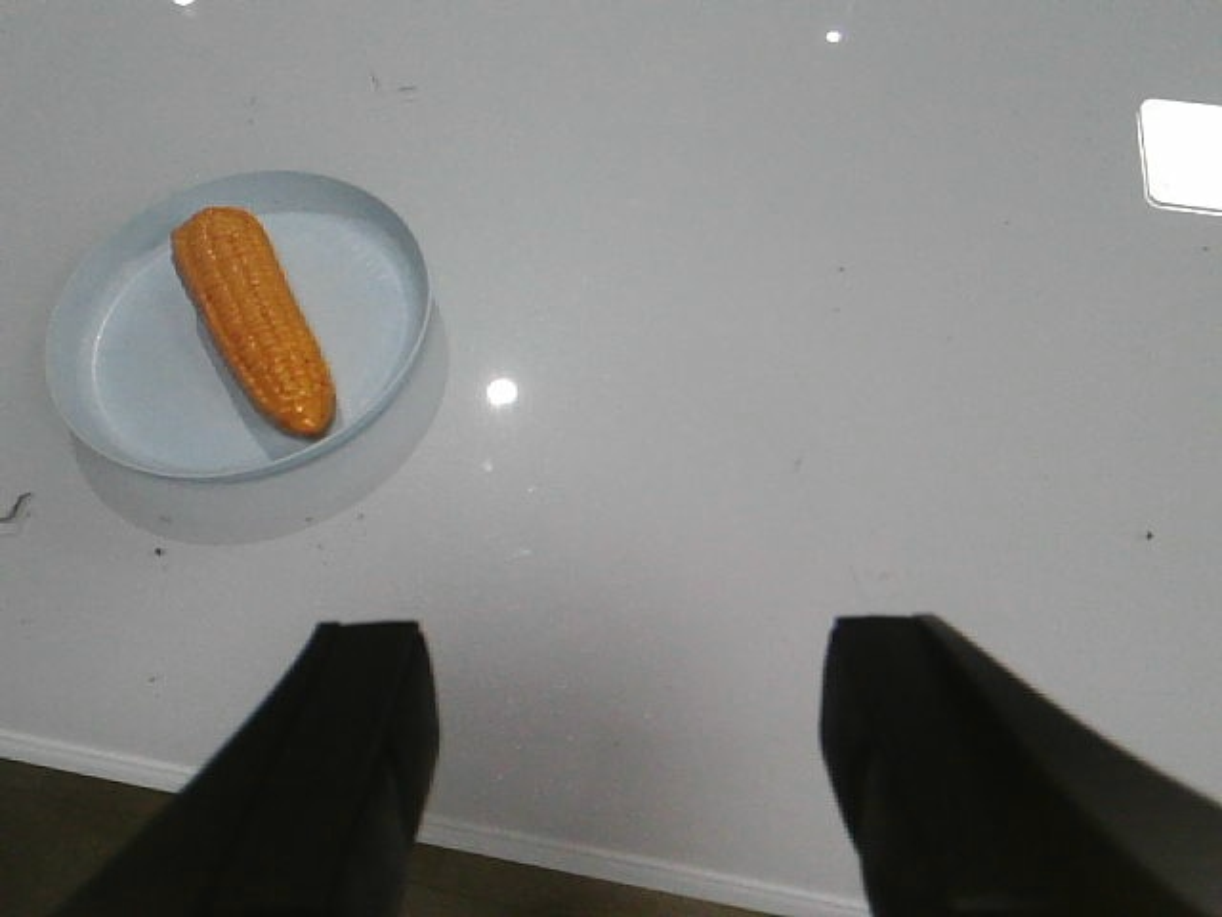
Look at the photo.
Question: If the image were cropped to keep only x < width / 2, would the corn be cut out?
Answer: no

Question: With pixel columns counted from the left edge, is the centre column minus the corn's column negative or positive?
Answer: positive

